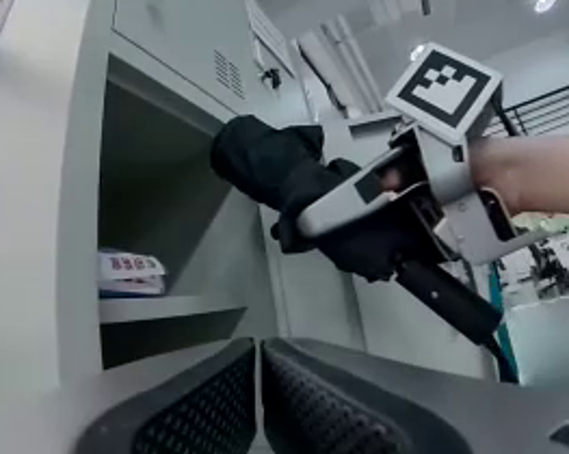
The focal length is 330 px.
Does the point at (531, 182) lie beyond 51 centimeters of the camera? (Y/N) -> N.
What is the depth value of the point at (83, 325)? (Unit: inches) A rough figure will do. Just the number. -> 7
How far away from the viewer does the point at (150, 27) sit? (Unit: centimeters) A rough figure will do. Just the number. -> 30
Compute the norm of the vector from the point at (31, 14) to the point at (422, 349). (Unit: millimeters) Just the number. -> 718
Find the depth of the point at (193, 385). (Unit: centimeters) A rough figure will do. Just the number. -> 8
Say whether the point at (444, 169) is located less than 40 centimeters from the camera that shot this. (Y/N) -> Y.
